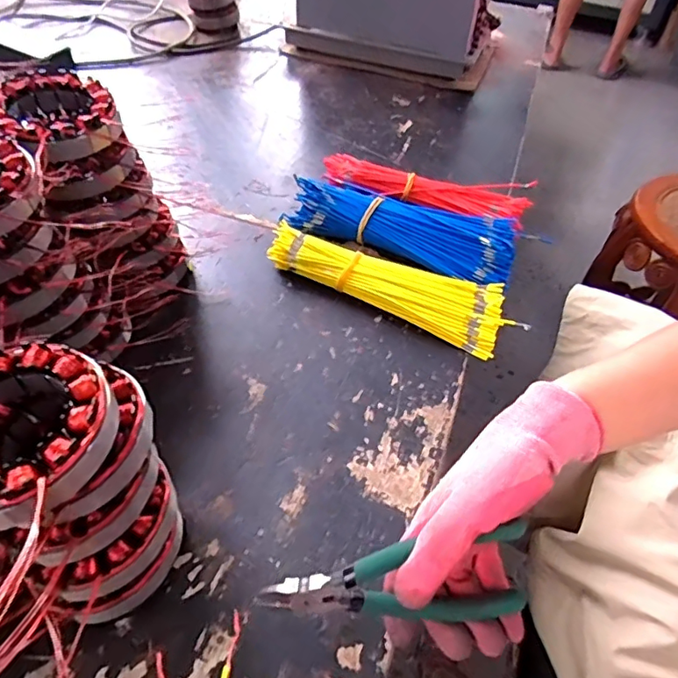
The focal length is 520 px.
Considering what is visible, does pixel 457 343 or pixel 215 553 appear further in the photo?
pixel 457 343

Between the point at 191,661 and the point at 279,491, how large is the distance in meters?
0.110

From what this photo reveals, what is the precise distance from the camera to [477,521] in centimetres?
27.4

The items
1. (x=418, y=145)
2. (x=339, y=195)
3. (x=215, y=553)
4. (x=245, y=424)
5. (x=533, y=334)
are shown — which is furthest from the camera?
(x=533, y=334)

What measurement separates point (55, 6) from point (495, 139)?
33.55 inches

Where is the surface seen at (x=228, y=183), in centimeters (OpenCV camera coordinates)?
(-13.3, -18.9, 62.7)

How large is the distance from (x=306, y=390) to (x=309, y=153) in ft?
1.212

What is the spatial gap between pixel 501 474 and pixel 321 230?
1.166 ft

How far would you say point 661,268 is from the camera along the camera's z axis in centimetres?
87.6

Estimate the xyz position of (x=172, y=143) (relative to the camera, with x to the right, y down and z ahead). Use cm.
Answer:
(-21.9, -26.0, 68.5)

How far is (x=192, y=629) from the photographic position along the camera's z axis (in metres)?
0.348

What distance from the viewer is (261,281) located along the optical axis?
0.537 meters

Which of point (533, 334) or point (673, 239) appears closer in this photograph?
point (673, 239)

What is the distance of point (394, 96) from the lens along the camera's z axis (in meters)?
0.785

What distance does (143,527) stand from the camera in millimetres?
327

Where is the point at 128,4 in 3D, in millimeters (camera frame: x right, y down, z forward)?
(-405, -646, 979)

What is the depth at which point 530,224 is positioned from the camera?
4.999ft

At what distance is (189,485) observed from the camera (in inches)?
16.04

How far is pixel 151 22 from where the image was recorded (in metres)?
0.944

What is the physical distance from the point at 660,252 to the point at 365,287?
25.56 inches

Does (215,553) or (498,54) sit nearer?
(215,553)

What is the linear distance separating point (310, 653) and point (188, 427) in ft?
0.609

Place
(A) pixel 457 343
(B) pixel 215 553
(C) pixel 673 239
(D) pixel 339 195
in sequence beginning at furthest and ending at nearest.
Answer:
(C) pixel 673 239 > (D) pixel 339 195 > (A) pixel 457 343 > (B) pixel 215 553
